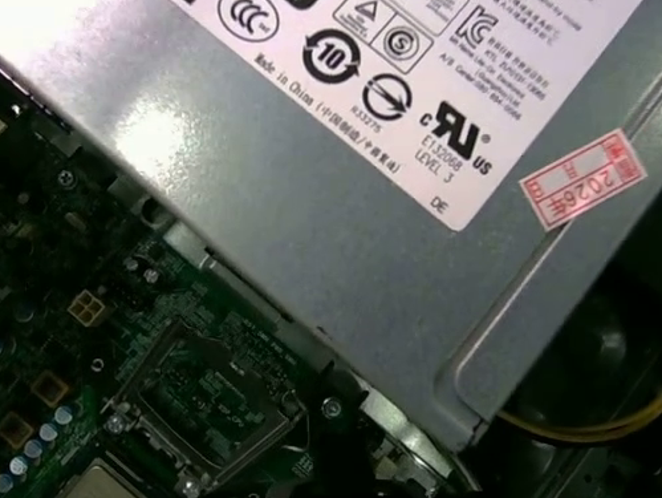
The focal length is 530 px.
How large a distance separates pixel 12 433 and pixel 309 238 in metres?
0.172

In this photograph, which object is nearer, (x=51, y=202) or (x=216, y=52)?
(x=216, y=52)

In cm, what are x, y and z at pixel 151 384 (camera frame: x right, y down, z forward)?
(-6.6, 5.0, 19.1)

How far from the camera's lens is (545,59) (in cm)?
6.6

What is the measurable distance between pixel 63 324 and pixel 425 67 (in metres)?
0.174

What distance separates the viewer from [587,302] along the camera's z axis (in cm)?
22.3

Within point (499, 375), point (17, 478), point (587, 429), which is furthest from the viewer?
point (17, 478)

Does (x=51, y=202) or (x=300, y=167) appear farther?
(x=51, y=202)

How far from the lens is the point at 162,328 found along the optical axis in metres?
0.193

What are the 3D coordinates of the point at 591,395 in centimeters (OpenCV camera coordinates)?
(10.7, 6.0, 21.9)

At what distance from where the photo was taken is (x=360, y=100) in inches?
2.46

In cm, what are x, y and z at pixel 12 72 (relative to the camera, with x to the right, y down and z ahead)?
(-3.8, -2.1, 6.0)

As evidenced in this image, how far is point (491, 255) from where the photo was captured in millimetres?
62

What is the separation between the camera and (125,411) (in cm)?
18.5

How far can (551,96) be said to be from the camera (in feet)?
0.214

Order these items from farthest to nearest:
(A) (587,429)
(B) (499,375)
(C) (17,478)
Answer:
(C) (17,478) > (A) (587,429) > (B) (499,375)

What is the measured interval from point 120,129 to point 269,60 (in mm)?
19

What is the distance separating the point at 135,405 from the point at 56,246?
0.066 meters

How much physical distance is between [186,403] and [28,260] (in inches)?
3.13

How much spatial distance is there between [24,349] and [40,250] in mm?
37

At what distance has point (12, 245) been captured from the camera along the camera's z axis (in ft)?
0.608

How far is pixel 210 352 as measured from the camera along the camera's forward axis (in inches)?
7.66

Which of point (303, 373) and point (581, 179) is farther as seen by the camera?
point (303, 373)
